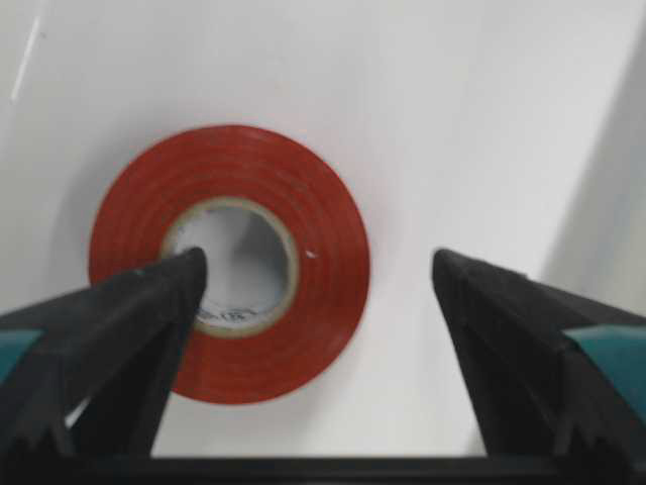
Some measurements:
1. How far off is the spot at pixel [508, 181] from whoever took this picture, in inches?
7.3 in
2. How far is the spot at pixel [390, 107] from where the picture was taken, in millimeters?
183 mm
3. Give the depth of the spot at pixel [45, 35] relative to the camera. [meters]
0.181 m
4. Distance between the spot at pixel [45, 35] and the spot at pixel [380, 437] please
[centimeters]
15.3 cm
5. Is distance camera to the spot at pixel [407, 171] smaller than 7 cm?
no
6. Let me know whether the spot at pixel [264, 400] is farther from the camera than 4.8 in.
yes
